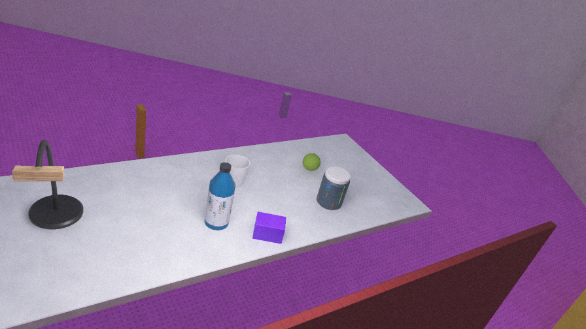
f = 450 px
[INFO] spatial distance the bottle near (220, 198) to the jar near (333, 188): 0.37 metres
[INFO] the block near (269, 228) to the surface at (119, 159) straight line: 1.74 metres
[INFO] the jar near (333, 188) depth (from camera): 1.40 metres
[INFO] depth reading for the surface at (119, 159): 2.69 metres
